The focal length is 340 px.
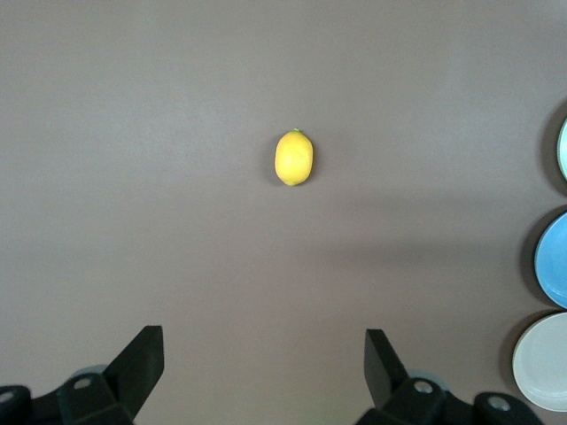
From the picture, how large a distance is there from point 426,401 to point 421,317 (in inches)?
23.40

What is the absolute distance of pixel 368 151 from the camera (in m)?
0.594

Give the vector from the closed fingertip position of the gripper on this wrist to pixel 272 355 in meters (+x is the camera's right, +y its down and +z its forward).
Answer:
(-0.016, 0.203, 0.488)

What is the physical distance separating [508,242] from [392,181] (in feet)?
0.793

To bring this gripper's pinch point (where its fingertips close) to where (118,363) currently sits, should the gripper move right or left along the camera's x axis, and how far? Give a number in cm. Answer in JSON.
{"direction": "left", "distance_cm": 4.7}

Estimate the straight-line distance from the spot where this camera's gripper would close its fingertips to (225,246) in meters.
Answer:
0.469

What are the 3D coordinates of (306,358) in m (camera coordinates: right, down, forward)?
(0.038, 0.271, 0.653)

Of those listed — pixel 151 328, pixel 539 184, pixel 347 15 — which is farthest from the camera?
pixel 539 184

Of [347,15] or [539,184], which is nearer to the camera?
[347,15]

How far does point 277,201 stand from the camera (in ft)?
1.996

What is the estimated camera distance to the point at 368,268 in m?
0.624

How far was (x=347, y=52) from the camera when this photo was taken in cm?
57.0

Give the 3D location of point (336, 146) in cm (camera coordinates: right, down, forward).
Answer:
(8.6, -12.1, 59.3)

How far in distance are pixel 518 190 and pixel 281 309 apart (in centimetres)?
47.4

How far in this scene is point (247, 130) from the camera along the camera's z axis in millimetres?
591

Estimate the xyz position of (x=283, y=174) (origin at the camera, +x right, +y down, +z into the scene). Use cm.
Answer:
(-0.5, -6.6, 55.0)

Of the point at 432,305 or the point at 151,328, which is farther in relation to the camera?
the point at 432,305

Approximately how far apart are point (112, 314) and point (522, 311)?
2.524 ft

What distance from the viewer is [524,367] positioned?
64.0cm

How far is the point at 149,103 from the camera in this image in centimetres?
58.6

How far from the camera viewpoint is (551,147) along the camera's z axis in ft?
1.929

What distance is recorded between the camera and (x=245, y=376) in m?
0.661

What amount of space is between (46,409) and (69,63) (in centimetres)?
64.6

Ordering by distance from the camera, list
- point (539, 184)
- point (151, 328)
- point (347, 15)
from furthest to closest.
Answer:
point (539, 184) > point (347, 15) > point (151, 328)

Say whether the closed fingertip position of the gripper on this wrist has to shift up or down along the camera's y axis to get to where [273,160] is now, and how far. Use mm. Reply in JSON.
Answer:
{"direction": "up", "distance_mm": 159}

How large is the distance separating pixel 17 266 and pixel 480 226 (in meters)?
0.852

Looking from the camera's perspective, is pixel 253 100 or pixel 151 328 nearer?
pixel 151 328
